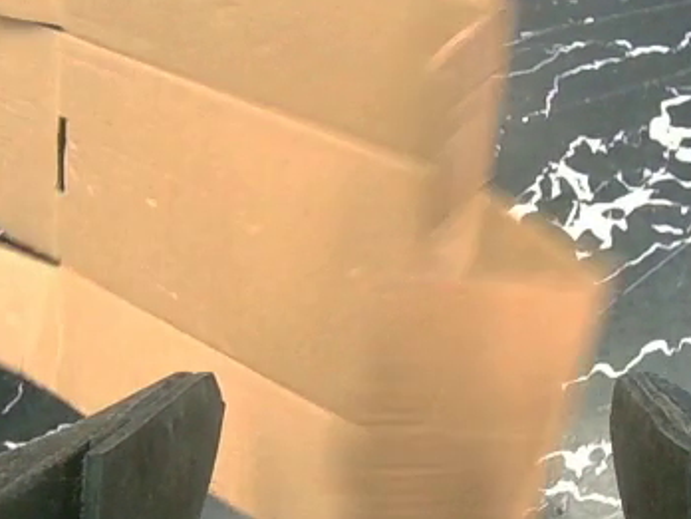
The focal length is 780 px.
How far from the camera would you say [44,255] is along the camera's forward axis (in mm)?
335

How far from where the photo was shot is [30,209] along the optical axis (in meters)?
0.33

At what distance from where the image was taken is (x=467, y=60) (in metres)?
0.18

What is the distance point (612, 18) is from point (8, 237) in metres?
0.28

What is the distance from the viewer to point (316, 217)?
0.22m

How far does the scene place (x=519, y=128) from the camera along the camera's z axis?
1.105 feet

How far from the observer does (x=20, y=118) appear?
1.056ft

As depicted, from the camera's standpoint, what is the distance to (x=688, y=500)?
0.10 metres

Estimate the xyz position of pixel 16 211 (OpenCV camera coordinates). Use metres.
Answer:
(-0.132, -0.019, 0.339)

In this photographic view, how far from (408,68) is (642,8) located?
0.21 metres

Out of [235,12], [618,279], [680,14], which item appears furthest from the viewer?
[680,14]

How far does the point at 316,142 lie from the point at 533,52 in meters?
0.17

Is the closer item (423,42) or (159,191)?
(423,42)

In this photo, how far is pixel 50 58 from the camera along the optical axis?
0.989 feet

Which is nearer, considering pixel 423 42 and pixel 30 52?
pixel 423 42

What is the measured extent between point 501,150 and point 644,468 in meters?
0.23

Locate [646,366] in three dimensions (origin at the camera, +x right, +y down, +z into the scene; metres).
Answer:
(0.116, 0.041, 0.289)

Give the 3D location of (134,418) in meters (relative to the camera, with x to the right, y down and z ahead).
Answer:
(-0.031, 0.024, 0.119)

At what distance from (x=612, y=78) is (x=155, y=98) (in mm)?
194

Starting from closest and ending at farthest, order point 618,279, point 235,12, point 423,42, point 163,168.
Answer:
point 423,42
point 235,12
point 163,168
point 618,279

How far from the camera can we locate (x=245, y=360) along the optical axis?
265 mm

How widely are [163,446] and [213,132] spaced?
0.466 ft

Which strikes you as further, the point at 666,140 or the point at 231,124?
the point at 666,140
